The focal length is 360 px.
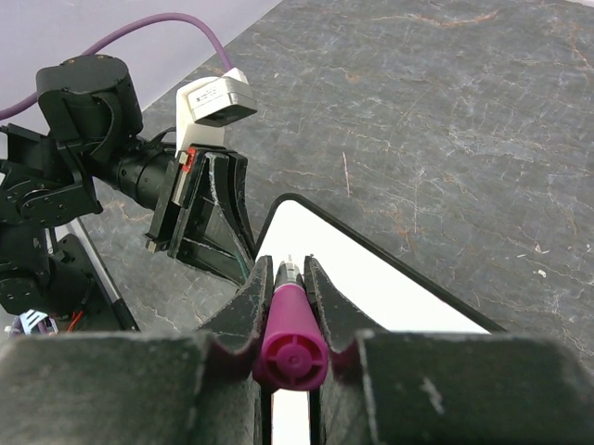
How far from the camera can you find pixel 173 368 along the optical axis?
3.3 cm

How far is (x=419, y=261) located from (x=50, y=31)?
0.611 m

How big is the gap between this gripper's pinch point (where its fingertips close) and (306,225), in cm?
13.6

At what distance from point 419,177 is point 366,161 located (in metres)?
0.068

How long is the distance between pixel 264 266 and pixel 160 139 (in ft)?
0.780

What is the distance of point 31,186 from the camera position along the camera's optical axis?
301mm

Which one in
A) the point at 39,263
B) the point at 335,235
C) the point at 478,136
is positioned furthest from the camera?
the point at 478,136

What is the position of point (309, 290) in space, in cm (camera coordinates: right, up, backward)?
(0.4, -2.0, -11.0)

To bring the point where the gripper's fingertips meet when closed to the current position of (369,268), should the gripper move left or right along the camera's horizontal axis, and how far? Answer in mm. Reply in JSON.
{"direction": "right", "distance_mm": 53}

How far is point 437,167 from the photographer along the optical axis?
1.388 ft

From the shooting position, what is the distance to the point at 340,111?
504mm

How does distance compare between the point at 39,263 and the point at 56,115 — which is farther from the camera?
the point at 39,263

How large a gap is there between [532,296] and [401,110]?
270 millimetres

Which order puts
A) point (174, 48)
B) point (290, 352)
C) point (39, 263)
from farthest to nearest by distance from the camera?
point (174, 48) → point (39, 263) → point (290, 352)

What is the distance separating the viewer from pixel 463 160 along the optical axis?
0.418m

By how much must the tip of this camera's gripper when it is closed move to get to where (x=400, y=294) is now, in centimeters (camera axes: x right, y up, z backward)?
(7.0, -2.8, -8.6)

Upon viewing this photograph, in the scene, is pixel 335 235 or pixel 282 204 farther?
pixel 282 204

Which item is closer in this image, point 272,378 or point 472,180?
point 272,378

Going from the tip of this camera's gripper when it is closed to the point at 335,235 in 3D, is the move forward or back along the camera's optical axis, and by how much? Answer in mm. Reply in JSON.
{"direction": "forward", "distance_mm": 118}

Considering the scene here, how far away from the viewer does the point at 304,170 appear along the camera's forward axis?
47.4cm

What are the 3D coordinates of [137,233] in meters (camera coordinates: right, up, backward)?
(-0.219, -0.014, -0.502)

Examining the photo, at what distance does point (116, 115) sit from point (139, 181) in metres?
0.058

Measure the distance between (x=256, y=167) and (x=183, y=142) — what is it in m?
0.216

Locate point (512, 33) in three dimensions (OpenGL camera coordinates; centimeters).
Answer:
(29.4, 25.6, -48.5)

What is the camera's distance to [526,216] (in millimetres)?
369

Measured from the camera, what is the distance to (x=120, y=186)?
0.333m

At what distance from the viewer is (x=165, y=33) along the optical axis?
0.631 metres
